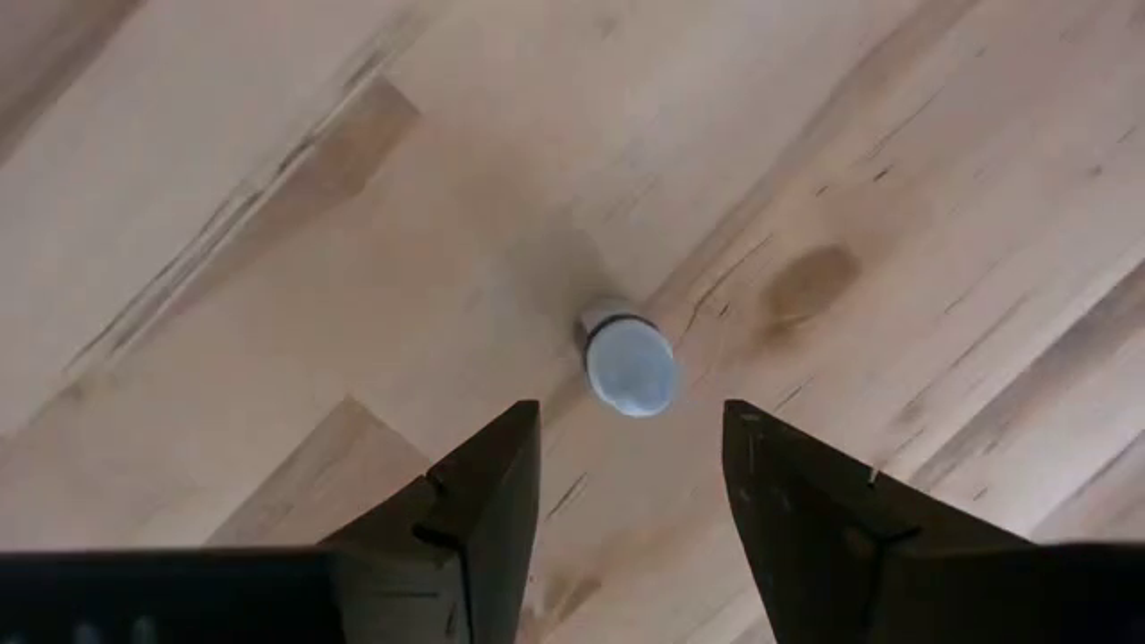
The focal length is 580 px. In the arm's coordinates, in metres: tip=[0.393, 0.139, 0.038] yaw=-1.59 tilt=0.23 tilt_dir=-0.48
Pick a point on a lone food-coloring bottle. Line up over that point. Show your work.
Lone food-coloring bottle: pixel (627, 364)
Going straight down, the gripper lands at: (632, 413)
Offset right in the picture ≈ 0.000 m
Offset up in the picture ≈ 0.010 m
Picture right, in the arm's axes = (cos(yaw), sin(yaw)) = (cos(-1.59), sin(-1.59)) = (-0.019, -1.000)
Picture up, in the arm's axes = (-sin(yaw), cos(yaw)) = (1.000, -0.019)
Move = offset right × picture right + offset up × picture up = 0.000 × (-0.019, -1.000) + 0.010 × (1.000, -0.019) = (0.010, 0.000) m
New position = tip + move = (0.393, 0.139) + (0.010, 0.000) = (0.403, 0.139) m
Length of the move = √(0.010² + 0.000²) = 0.010 m
Lined up to begin with (within 0.02 m)? 0.010 < 0.02, so yes
